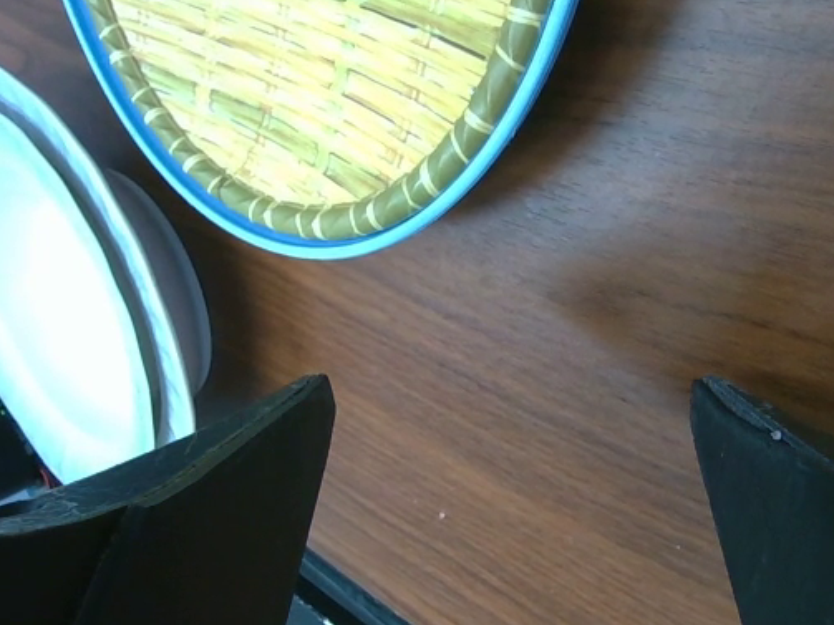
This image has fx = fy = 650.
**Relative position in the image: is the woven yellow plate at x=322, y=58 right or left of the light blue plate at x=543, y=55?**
left

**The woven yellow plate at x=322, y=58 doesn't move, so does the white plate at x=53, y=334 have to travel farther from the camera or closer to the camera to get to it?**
closer

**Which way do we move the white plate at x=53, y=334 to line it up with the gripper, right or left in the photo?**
right

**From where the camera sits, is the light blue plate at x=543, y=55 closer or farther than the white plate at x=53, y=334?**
closer

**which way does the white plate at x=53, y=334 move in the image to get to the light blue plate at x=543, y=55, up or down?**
up

